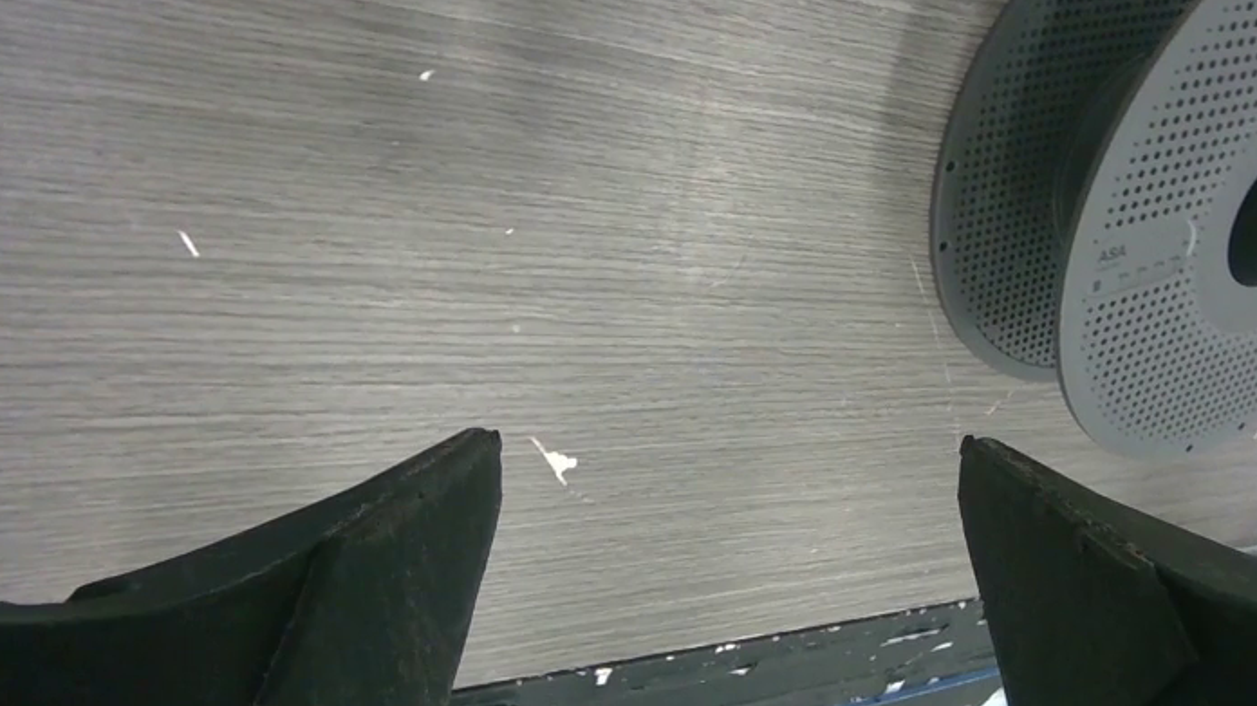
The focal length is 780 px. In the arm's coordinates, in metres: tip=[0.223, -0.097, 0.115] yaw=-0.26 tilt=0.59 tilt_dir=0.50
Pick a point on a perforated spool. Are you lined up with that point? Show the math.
Perforated spool: at (1203, 338)
Spot straight below the gripper: (578, 268)
Gap right in the image ~ 0.200 m
Gap up in the image ~ -0.035 m
Image right, in the arm's axes = (cos(yaw), sin(yaw)) = (cos(-0.26), sin(-0.26)) = (0.966, -0.257)
Image up, in the arm's axes = (-sin(yaw), cos(yaw)) = (0.257, 0.966)
Move = gap right * image right + gap up * image up = 0.200 * (0.966, -0.257) + (-0.035) * (0.257, 0.966) = (0.184, -0.085) m
Goal = tip + move = (0.223, -0.097) + (0.184, -0.085) = (0.407, -0.182) m
Distance to move = sqrt(0.184**2 + (-0.085)**2) = 0.203 m
Lined up (within 0.02 m)? 0.203 >= 0.02, so no
